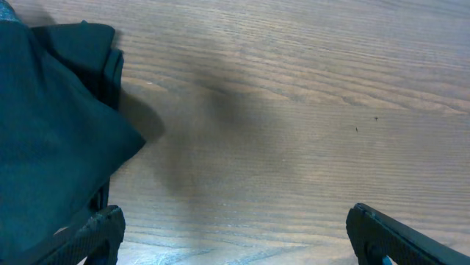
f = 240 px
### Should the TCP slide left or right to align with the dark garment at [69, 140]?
Left

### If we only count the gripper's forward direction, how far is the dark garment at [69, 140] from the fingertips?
9.2 cm

